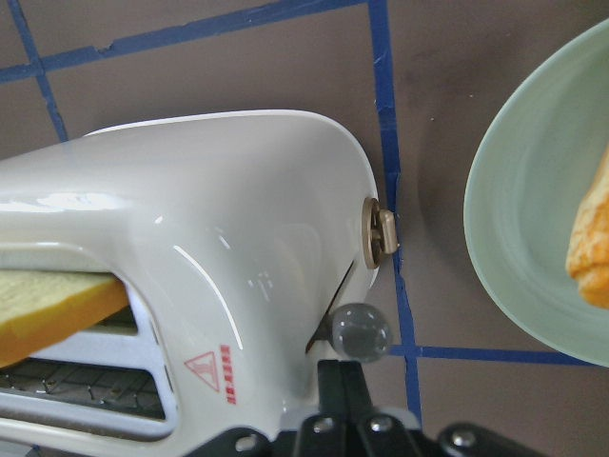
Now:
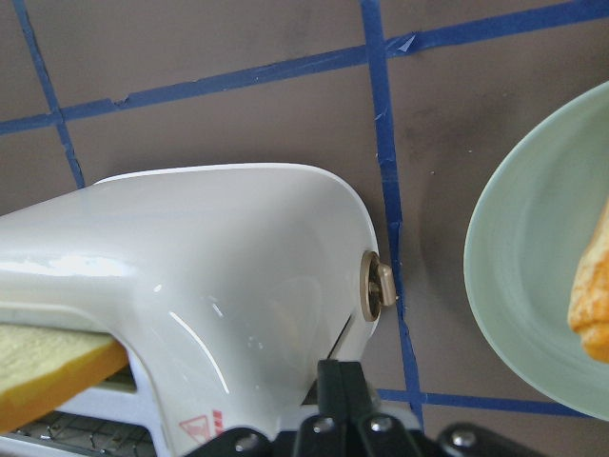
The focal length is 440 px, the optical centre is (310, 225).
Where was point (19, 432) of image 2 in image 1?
[13, 388]
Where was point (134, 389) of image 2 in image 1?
[135, 331]
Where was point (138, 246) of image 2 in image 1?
[135, 181]
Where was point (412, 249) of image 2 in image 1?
[410, 200]
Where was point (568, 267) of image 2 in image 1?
[567, 213]
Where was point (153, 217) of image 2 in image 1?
[148, 157]
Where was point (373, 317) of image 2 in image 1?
[375, 264]
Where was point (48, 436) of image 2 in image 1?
[43, 390]
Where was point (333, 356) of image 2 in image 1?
[337, 299]
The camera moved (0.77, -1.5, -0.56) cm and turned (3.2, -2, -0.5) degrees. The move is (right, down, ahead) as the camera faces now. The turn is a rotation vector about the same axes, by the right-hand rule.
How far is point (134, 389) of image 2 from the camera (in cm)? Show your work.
Match in image 1: (135, 331)
Lens distortion: small
Without the rotation = (135, 331) rotated by (-3.2, 2, 0.5) degrees = (149, 354)
Disparity in y = 354 − 389 = -35 px
Pixels from centre = 354 − 225 = 129 px
Depth = (focal length × move down − pixels from centre × move ahead) ÷ disparity = (440 × (-1.5) − 129 × (-0.56)) ÷ (-35) = (-660 − (-72.24)) ÷ (-35) = -587.76 ÷ (-35) = 16.8 cm
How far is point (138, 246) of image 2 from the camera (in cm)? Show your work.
Match in image 1: (135, 181)
Lens distortion: small
Without the rotation = (135, 181) rotated by (-3.2, 2, 0.5) degrees = (153, 205)
Disparity in y = 205 − 246 = -41 px
Pixels from centre = 205 − 225 = -20 px
Depth = (focal length × move down − pixels from centre × move ahead) ÷ disparity = (440 × (-1.5) − (-20) × (-0.56)) ÷ (-41) = (-660 − 11.2) ÷ (-41) = -671.2 ÷ (-41) = 16.4 cm
